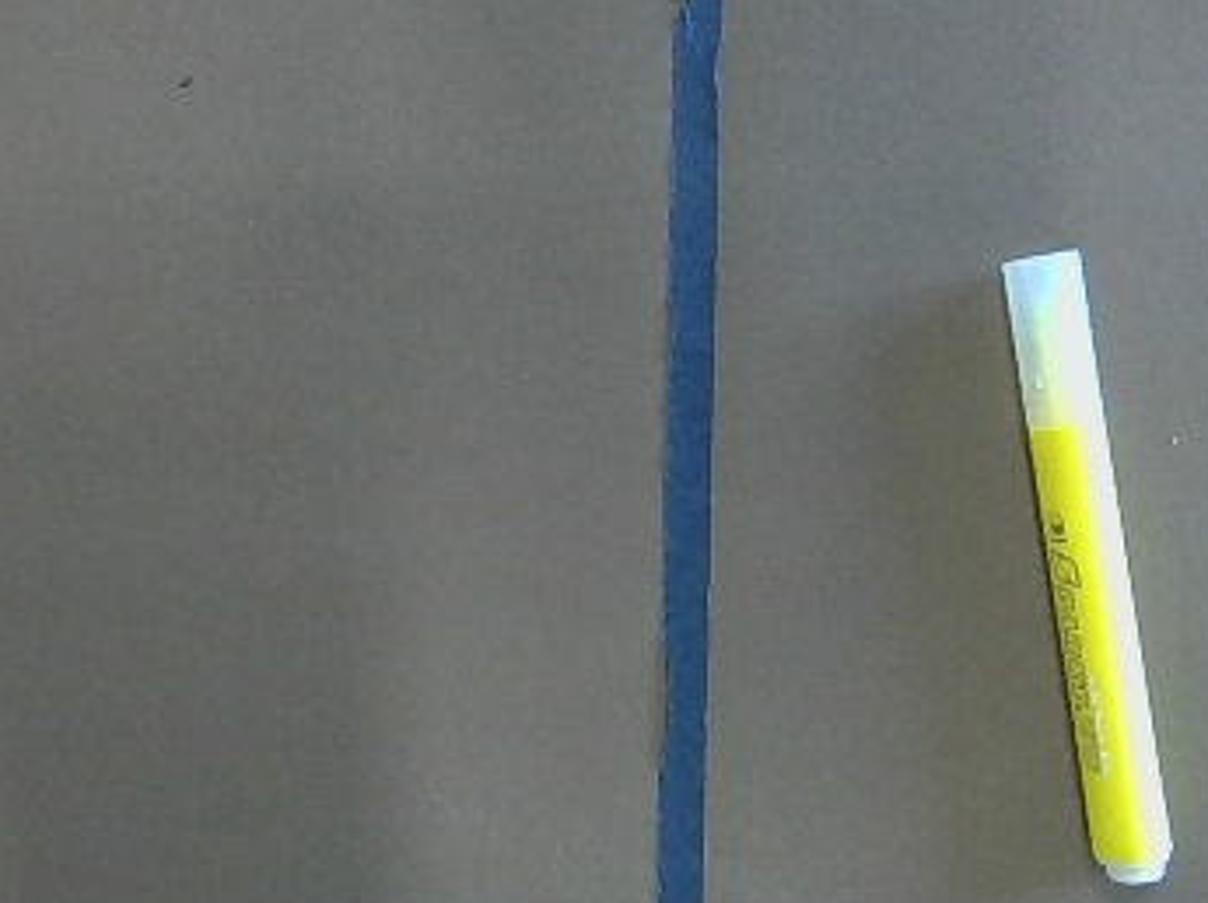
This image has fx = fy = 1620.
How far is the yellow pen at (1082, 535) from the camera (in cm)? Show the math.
Real span ~ 13.4 cm
Endpoints: (1039, 255), (1137, 885)
Span in pixels = sqrt((1137 - 1039)**2 + (885 - 255)**2) = 638 px
Distance = focal length * real span / span in pixels = 1620 * 13.4 / 638 = 34.0 cm
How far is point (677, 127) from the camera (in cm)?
34.3
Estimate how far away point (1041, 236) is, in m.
0.34
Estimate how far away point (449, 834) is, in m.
0.35
